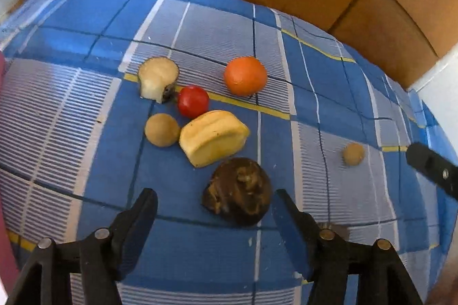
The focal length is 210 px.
### In relation to the dark brown wrinkled fruit located at x=238, y=195, is the cut pale fruit located at x=157, y=78 right or left in the image?
left

### Which way, left or right, should the orange located at x=245, y=75 be dragged across the image to reach the cut pale fruit located at x=157, y=78?
left

### What horizontal direction, left or right, takes the orange located at x=245, y=75 to the small tan fruit located at x=161, y=129 in this picture?
left

### Quick check: is the small tan fruit located at x=161, y=129 more than 5 cm wide? Reply YES or NO.
NO

### Which direction in the image, down or up, should the dark brown wrinkled fruit located at x=238, y=195 be moved toward the red fruit located at x=193, y=100?
up

### In the wrist camera's frame, what's the left/right, up/down and forward/back translation from the small tan fruit located at x=161, y=129 to the red fruit located at x=193, y=100?
right by 2.0 cm / up by 2.2 cm / forward by 1.6 cm

